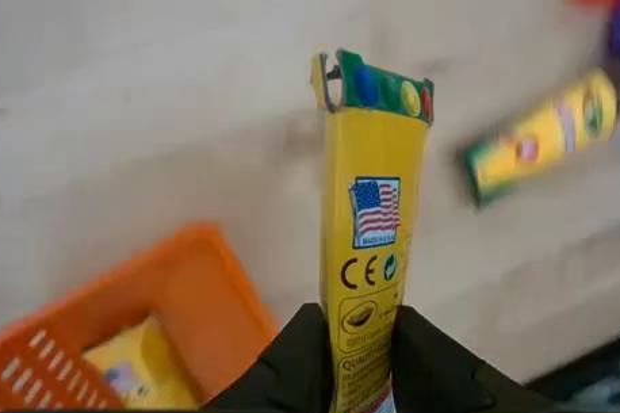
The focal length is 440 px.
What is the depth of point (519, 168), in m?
0.302
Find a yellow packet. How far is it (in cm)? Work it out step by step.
Location: (130, 383)
Edges: (116, 394), (177, 358)
Span in pixels = √((177 − 116)² + (394 − 358)²) = 71 px
Physical span ≈ 3.6 cm
Depth = focal length × physical span ÷ span in pixels = 440 × 3.6 ÷ 71 = 22.3 cm
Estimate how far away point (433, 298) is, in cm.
31.6
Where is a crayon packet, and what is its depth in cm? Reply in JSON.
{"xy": [371, 230], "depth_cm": 8.0}
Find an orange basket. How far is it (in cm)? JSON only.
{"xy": [198, 290], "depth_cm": 25.1}
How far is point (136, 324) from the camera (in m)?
0.240
